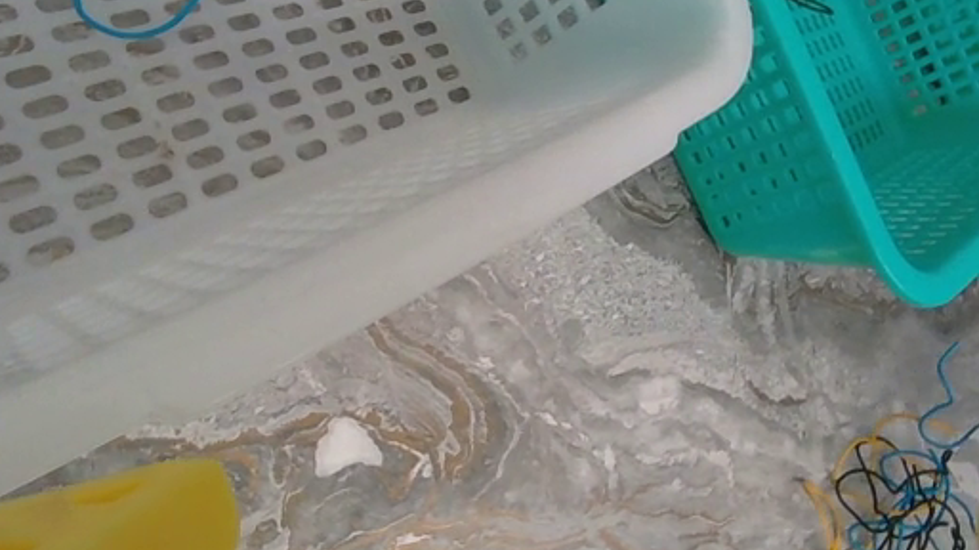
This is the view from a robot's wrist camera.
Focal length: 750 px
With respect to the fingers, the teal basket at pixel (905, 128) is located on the right.
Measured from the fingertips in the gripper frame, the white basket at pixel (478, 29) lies 2.0 in to the left, 0.5 in up and 9.0 in forward.
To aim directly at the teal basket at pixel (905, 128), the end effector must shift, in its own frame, down.
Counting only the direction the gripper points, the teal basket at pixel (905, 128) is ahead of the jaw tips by 14.9 in.
